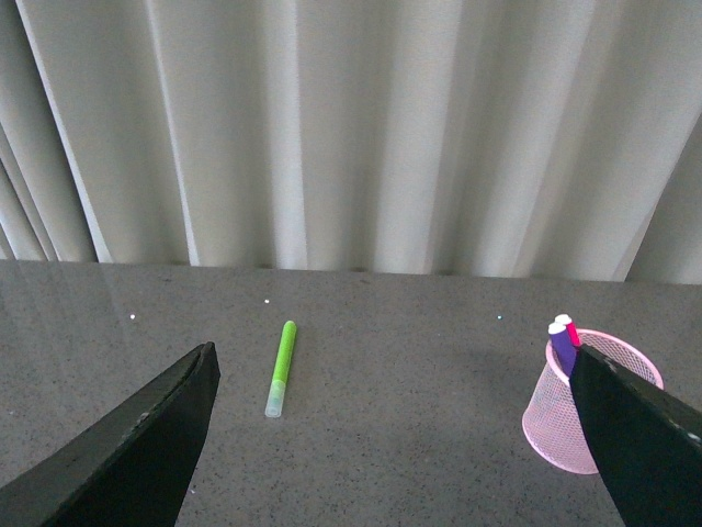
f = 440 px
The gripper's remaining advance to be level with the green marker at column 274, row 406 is 228 millimetres.
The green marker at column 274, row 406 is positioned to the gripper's left.
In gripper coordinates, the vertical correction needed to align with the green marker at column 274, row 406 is 262 millimetres down.
